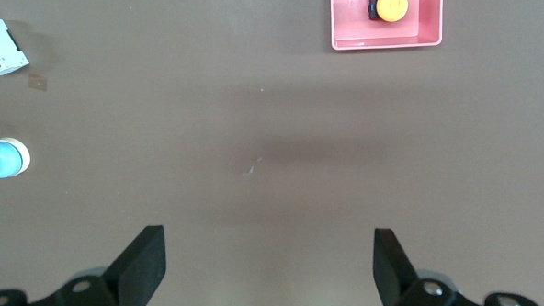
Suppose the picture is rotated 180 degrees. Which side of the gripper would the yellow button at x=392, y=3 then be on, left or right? left
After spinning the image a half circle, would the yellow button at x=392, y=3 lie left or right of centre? left
